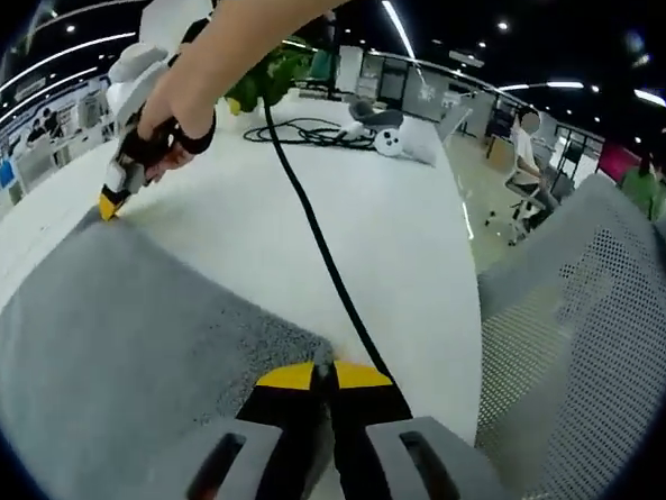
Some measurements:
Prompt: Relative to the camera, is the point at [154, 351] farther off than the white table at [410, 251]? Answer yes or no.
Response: no

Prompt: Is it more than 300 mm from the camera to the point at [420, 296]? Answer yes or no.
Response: no

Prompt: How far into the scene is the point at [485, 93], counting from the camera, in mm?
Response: approx. 4182 mm

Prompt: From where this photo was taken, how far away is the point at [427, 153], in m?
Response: approx. 0.457 m

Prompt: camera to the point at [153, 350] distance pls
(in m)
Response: approx. 0.111 m

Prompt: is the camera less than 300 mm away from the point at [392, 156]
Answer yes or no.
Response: no

